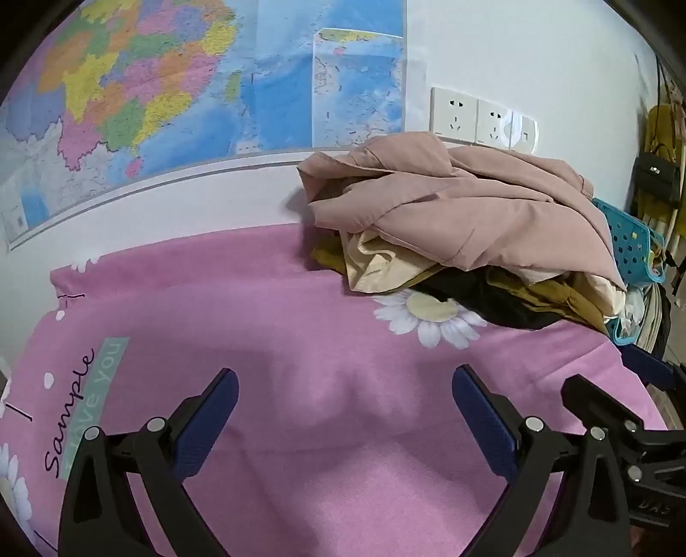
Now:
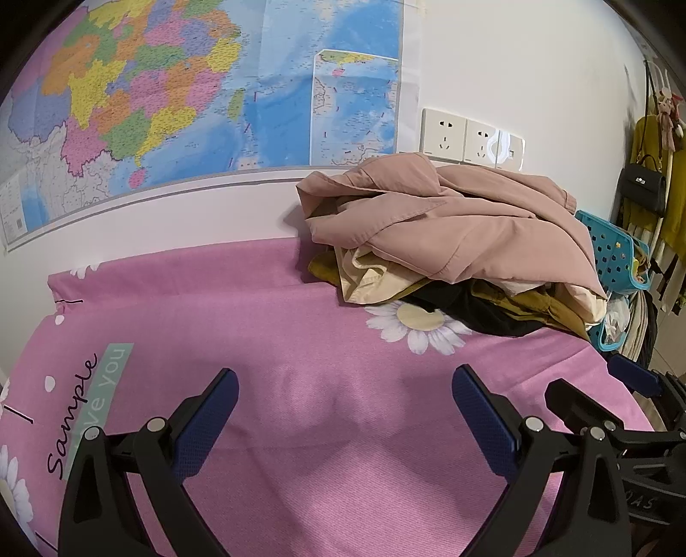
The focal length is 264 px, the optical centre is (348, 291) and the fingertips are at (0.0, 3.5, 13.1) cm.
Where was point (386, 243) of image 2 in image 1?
[395, 227]
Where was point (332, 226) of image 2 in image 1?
[335, 209]
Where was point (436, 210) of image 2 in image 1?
[447, 190]
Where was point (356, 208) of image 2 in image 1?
[361, 189]
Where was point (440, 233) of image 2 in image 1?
[452, 216]
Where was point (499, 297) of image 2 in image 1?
[517, 287]
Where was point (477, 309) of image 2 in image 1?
[493, 299]
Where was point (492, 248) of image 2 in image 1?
[509, 233]
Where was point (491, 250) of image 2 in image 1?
[507, 235]
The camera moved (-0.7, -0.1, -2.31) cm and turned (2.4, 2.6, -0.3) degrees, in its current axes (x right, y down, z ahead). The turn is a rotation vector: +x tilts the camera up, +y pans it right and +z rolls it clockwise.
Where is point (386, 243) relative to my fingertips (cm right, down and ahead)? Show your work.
Match in image 1: (395, 227)
Lens distortion: small
Corrected for the turn = (395, 227) rotated by (-2.4, -2.6, 0.3) degrees = (383, 239)
Parallax in y = 239 - 243 = -4 px, too small to triangulate
Depth ≈ 25.9 cm
Right of the camera ≈ 3.9 cm
Down from the camera ≈ -4.8 cm
From the fingertips = (right, down, depth) - fingertips = (3.9, -4.8, 25.9) - (0.0, 3.5, 13.1) = (3.9, -8.3, 12.8) cm
Between the fingers? no
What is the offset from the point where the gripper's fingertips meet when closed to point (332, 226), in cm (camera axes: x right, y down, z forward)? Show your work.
Match in image 1: (335, 209)
Lens distortion: small
Corrected for the turn = (335, 209) rotated by (-2.4, -2.6, 0.3) degrees = (324, 221)
Parallax in x = 324 - 332 = -8 px, too small to triangulate
Depth ≈ 28.1 cm
Right of the camera = (x - centre x) · depth / focal length = (332 - 348) · 28.1 / 264 = -1.7 cm
Down from the camera = (y - centre y) · depth / focal length = (226 - 291) · 28.1 / 264 = -6.9 cm
From the fingertips = (right, down, depth) - fingertips = (-1.7, -6.9, 28.1) - (0.0, 3.5, 13.1) = (-1.7, -10.4, 15.0) cm
Between the fingers? no
